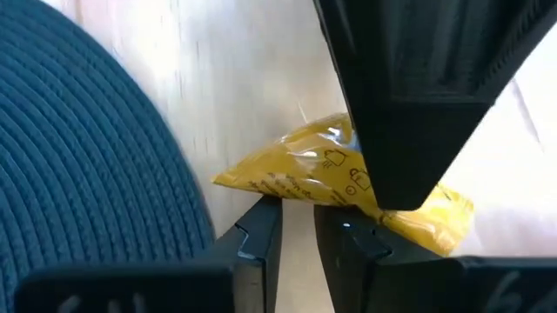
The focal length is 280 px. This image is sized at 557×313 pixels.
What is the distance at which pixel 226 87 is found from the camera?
129 millimetres

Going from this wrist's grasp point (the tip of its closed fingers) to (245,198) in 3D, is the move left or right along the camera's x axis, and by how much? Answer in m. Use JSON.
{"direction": "left", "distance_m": 0.023}

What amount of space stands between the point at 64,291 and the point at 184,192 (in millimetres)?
83

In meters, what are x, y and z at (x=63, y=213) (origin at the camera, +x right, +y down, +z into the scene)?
(-0.083, 0.023, 0.109)

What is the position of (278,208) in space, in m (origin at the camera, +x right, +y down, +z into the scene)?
(0.001, 0.016, 0.086)

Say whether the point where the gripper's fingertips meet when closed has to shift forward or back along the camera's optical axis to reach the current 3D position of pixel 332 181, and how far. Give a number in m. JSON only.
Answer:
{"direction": "back", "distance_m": 0.028}

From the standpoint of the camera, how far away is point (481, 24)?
4.3 cm

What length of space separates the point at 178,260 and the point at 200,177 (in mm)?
33

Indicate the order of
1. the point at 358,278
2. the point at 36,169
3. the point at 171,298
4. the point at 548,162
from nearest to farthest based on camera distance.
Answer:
the point at 171,298 < the point at 358,278 < the point at 36,169 < the point at 548,162

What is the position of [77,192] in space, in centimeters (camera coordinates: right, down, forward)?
(-7.9, 1.5, 11.1)

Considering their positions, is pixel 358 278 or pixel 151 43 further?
pixel 151 43

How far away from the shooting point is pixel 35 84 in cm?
12.0

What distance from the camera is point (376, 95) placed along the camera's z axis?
0.051 meters

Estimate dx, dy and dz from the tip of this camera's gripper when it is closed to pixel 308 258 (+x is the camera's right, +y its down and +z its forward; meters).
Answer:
(0.002, 0.024, 0.006)

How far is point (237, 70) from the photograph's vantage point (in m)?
0.132

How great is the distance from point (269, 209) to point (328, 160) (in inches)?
0.89

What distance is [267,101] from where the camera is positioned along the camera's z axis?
0.129 m

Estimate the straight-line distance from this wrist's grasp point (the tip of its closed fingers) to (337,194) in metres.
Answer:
0.030

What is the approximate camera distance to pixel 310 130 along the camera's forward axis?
3.42 inches

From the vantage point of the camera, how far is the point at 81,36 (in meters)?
0.126

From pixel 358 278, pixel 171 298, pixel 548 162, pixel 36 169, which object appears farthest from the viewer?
pixel 548 162

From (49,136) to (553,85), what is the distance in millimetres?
240

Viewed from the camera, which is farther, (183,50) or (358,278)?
(183,50)

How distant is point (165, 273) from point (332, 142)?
0.200ft

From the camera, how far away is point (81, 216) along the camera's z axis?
110 mm

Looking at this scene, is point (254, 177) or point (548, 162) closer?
point (254, 177)

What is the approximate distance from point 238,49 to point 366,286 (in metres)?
0.114
